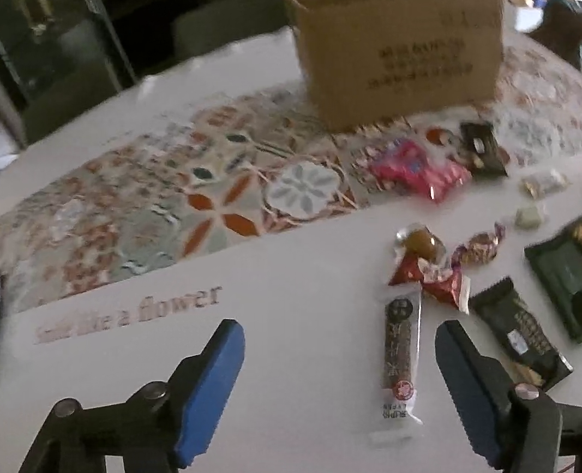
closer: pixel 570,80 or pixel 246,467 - Pixel 246,467
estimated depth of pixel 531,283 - 206 mm
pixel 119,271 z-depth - 328 mm
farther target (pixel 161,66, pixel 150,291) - Pixel 161,66
